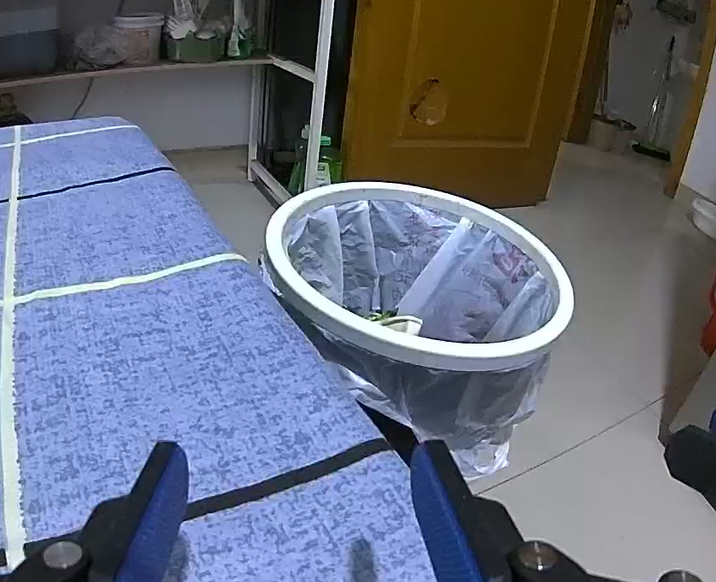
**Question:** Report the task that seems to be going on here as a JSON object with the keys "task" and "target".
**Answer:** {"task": "throwing away trash", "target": "lined bin beside the table"}

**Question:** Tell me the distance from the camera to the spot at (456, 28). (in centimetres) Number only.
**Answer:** 120.0

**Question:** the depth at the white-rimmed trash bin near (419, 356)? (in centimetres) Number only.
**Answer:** 30.6

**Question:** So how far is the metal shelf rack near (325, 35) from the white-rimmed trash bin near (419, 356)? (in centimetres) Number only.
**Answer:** 87.2

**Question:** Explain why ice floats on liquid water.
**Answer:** Ice is less dense than liquid water because its molecules spread into an open crystal structure as it freezes.

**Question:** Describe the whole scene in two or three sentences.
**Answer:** A gripper with blue and black fingers is held over a table covered with a blue cloth patterned with light and dark stripes. Beside the table stands a bin with a white rim and a thin plastic liner. Behind it are a shelf with assorted containers, a yellowish-brown door and a pale tiled floor.

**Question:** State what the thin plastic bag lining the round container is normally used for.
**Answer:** Holding trash and keeping the bin clean

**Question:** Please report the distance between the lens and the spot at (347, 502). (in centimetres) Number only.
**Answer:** 17.7

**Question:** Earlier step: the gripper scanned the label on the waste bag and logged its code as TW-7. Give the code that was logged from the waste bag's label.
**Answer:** TW-7

